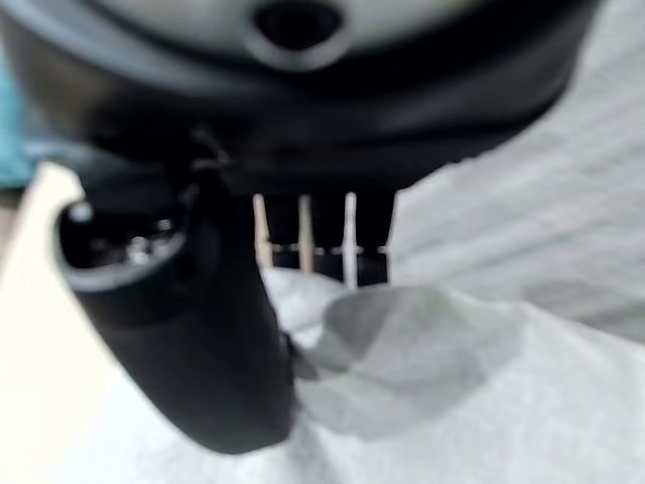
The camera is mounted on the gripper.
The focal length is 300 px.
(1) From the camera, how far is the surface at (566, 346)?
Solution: 0.117m
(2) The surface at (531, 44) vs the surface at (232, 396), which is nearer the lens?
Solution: The surface at (531, 44)
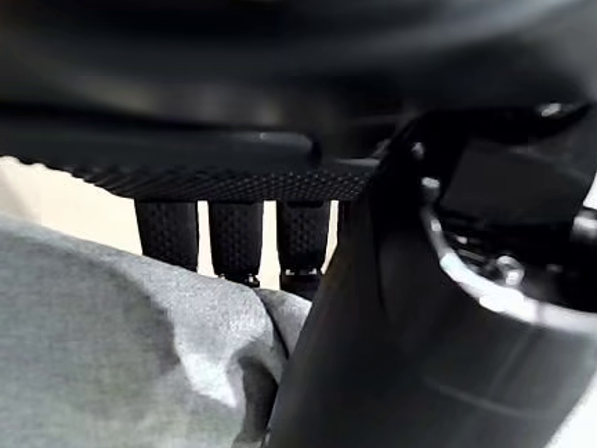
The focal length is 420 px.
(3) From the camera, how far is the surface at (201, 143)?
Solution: 0.062m
